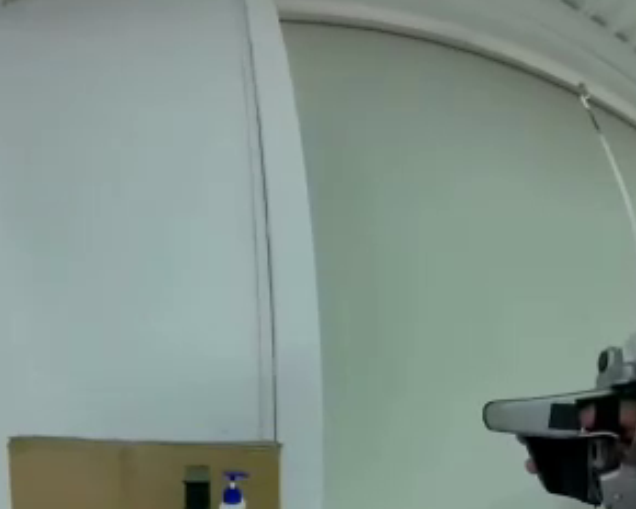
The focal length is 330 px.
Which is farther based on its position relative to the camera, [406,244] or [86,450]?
[406,244]

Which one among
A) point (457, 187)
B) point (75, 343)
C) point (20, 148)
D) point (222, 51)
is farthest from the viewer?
point (457, 187)

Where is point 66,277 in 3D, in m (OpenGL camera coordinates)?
(-0.559, -0.022, -0.616)

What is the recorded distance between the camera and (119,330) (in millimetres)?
605

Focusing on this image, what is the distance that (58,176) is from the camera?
0.701m

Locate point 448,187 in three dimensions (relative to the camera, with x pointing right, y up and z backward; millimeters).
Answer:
(439, 232, -1185)

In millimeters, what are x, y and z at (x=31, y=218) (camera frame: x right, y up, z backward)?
(-687, 138, -645)

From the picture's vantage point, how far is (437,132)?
1268mm

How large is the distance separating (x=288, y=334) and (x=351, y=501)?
516mm

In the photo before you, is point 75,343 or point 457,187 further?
point 457,187

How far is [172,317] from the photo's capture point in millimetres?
645

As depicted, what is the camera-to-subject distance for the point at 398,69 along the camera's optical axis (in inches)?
53.25

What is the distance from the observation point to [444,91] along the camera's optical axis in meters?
1.373

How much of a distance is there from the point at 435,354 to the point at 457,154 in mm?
718

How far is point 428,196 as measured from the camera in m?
1.147

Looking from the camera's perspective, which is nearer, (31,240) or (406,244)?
(31,240)

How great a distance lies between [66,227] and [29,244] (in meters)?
0.108

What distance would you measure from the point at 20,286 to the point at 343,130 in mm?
1065

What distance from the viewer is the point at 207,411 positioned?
590 millimetres

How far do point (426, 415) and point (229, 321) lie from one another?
0.628 m

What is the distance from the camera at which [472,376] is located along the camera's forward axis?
0.969 meters

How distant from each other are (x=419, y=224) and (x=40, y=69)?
129.8 centimetres

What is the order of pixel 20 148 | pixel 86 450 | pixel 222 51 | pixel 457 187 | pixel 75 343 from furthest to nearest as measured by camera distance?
1. pixel 457 187
2. pixel 222 51
3. pixel 20 148
4. pixel 75 343
5. pixel 86 450
